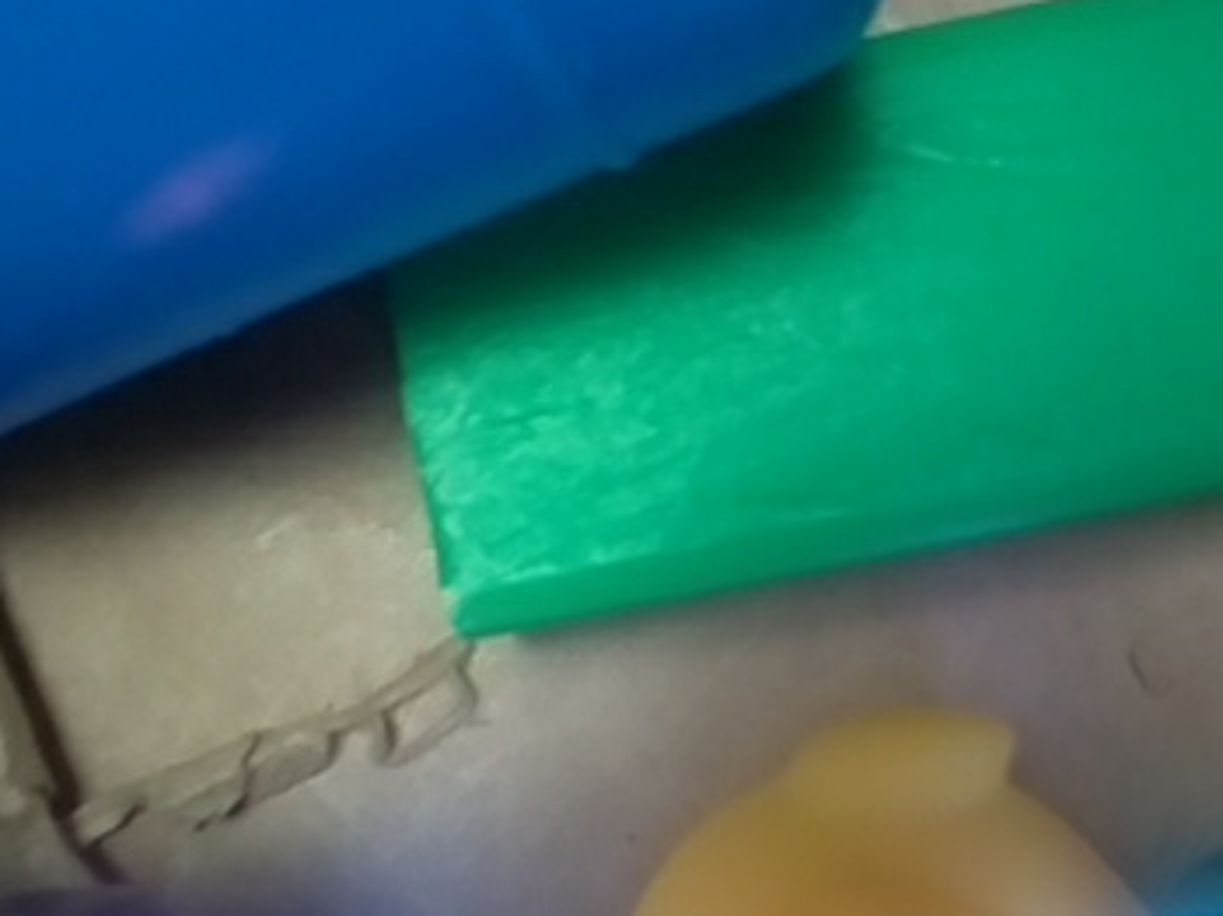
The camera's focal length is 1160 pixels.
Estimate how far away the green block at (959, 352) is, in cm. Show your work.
Actual size ≈ 2.8 cm
Opposite edges: (897, 37), (996, 534)
Size in pixels = √((996 - 897)² + (534 - 37)²) = 507 px
Distance from the camera = focal length · actual size / size in pixels = 1160 · 2.8 / 507 = 6.4 cm
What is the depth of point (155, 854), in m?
0.080
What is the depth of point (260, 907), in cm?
8.0
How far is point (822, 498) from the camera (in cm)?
6.3
